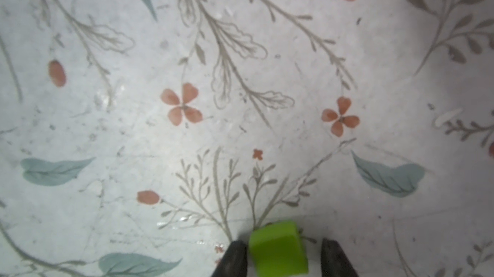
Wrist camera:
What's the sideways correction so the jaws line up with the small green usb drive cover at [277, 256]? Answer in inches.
Approximately 0.1in left.
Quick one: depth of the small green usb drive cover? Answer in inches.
Close to 3.5in.
